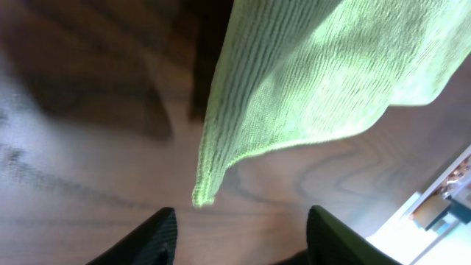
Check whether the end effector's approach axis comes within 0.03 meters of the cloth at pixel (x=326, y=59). No.
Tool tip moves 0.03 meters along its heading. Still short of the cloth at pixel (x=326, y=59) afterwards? Yes.
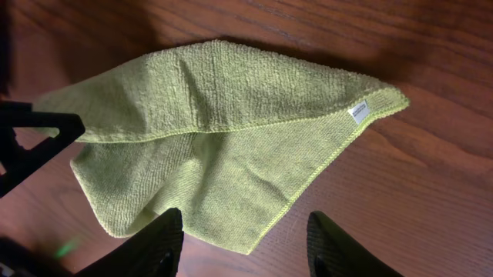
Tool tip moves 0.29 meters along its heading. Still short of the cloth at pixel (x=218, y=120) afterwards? No.
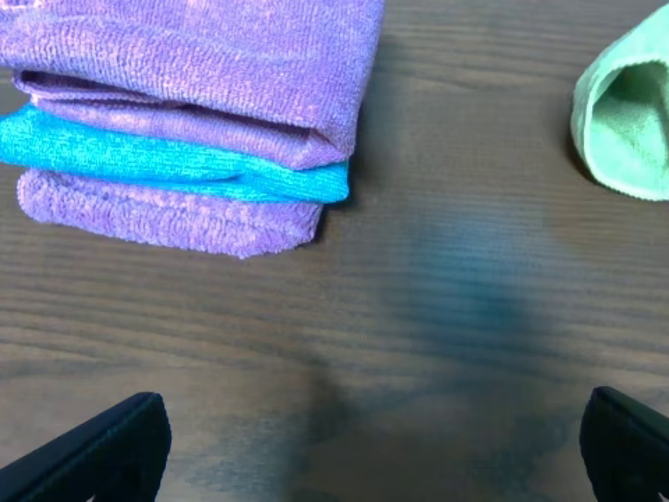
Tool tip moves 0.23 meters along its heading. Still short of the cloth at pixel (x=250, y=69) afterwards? No.
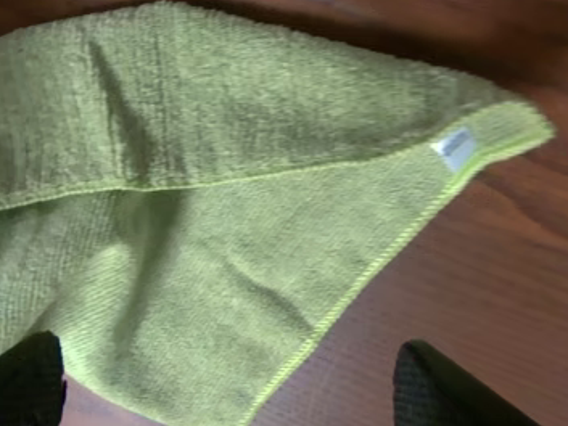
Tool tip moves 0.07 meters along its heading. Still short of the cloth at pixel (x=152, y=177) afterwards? Yes.
